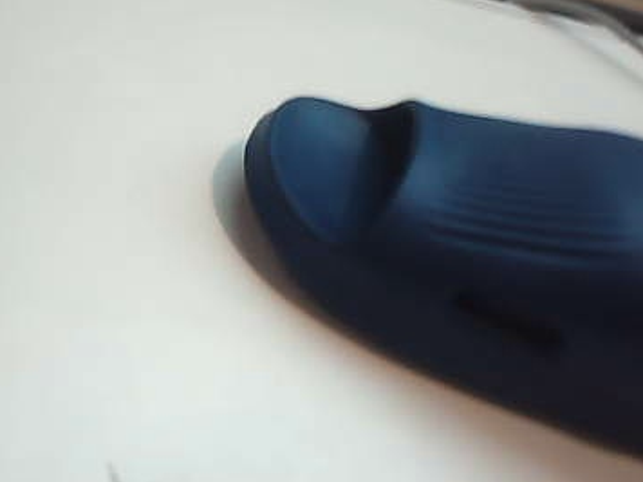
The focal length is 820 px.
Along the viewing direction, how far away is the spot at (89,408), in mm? Approximately 235 millimetres.
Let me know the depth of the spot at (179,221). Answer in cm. Approximately 30.7 centimetres.
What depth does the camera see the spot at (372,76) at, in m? Approximately 0.445 metres.
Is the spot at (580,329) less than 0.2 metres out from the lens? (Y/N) N.
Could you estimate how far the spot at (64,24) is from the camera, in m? Approximately 0.382 metres.
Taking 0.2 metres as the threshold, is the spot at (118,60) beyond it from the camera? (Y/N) Y.
